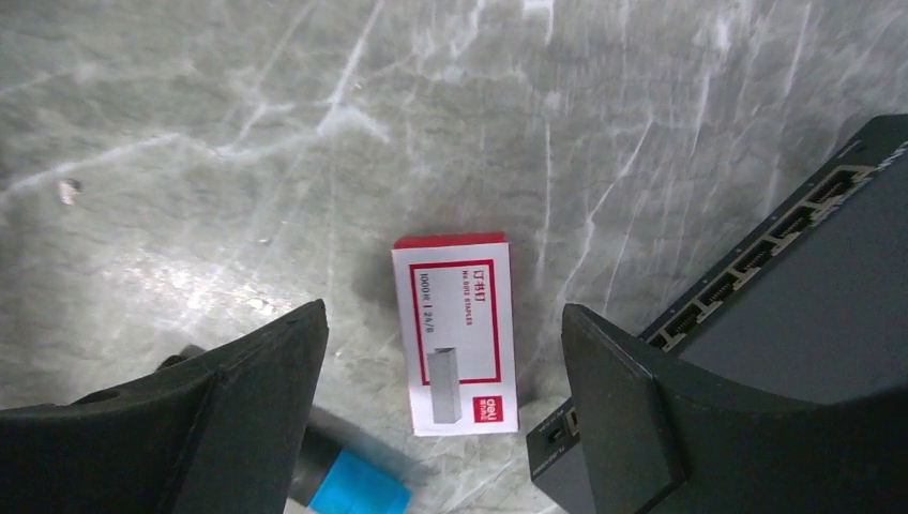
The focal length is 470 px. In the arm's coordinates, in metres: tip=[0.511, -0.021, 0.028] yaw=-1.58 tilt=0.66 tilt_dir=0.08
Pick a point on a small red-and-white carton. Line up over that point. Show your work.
Small red-and-white carton: pixel (452, 268)
Where the gripper would land: (445, 310)
Offset right in the image ≈ 0.002 m
Offset up in the image ≈ 0.015 m
Image right, in the arm's axes = (cos(yaw), sin(yaw)) = (cos(-1.58), sin(-1.58)) = (-0.009, -1.000)
Image up, in the arm's axes = (-sin(yaw), cos(yaw)) = (1.000, -0.009)
Move = offset right × image right + offset up × image up = 0.002 × (-0.009, -1.000) + 0.015 × (1.000, -0.009) = (0.015, -0.002) m
Goal = tip + move = (0.511, -0.021) + (0.015, -0.002) = (0.526, -0.023) m
Distance to move = √(0.015² + (-0.002)²) = 0.015 m
Lined up before the move (within 0.02 m)? 0.015 < 0.02, so yes
